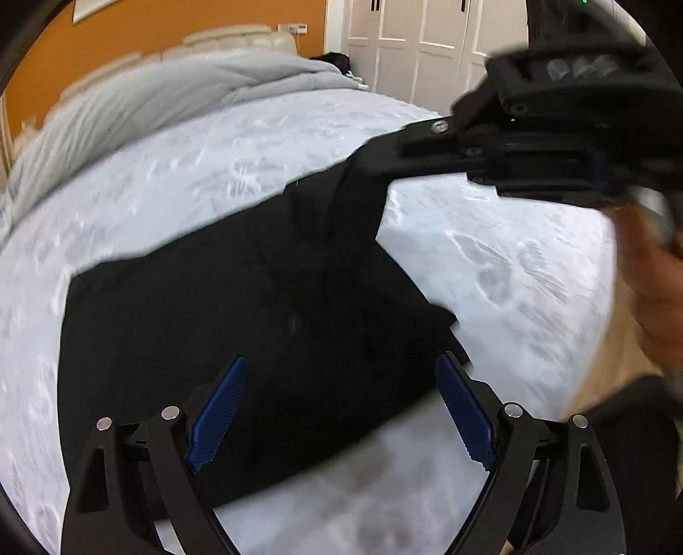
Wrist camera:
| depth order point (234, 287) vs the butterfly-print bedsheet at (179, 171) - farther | The butterfly-print bedsheet at (179, 171) |
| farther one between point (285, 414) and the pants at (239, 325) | The pants at (239, 325) |
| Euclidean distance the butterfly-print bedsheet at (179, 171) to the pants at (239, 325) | 14.5 inches |
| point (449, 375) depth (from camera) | 3.9 inches |
